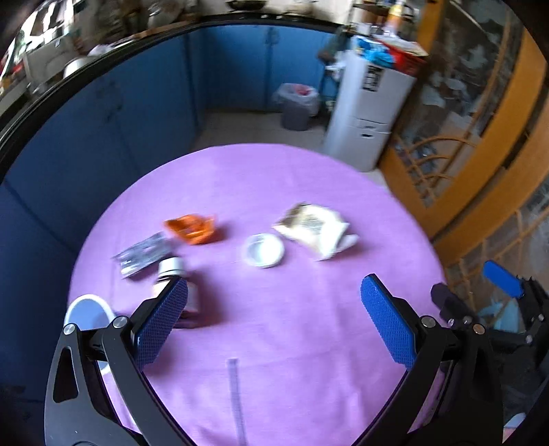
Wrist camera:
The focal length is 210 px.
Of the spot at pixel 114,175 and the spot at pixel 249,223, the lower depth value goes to the spot at pixel 249,223.
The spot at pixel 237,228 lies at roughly 0.255 m from the camera.
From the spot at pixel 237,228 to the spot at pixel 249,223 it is 0.017 m.
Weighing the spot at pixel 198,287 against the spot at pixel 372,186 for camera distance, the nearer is the spot at pixel 198,287.
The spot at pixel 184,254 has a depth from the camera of 0.230 m.
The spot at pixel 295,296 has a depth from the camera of 0.214 m.
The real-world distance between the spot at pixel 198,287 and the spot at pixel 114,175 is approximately 0.494 m.
